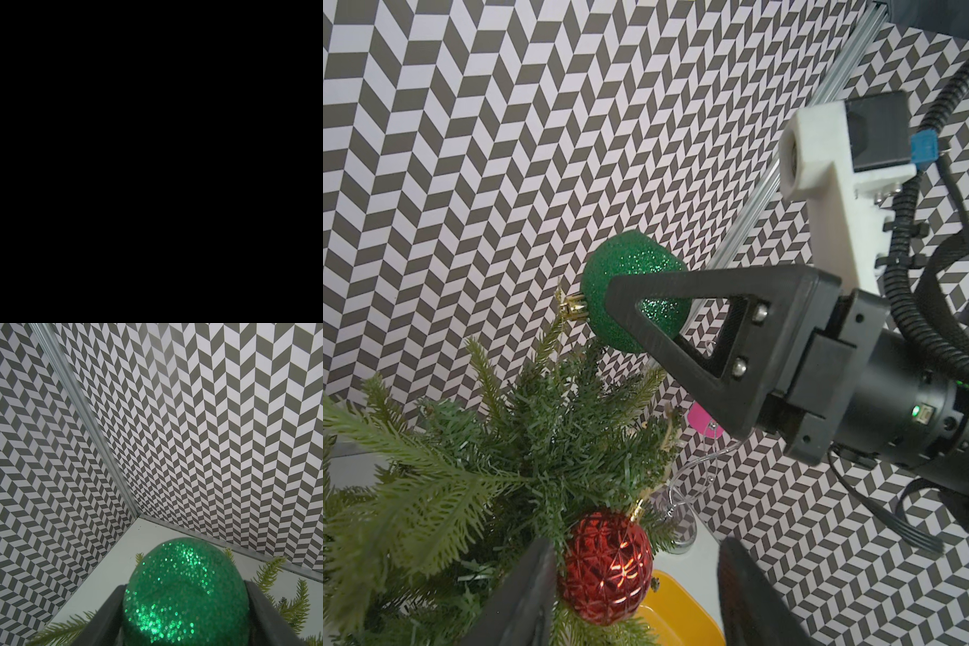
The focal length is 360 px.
### How far must the jaws travel forward to reach the level of the green glitter ornament near (623, 262) in inches?
roughly 4.0 inches

### Relative to the gripper's current aim, how far over and up or down is the green glitter ornament near (623, 262) in inches?
right 0.2 inches; up 1.7 inches

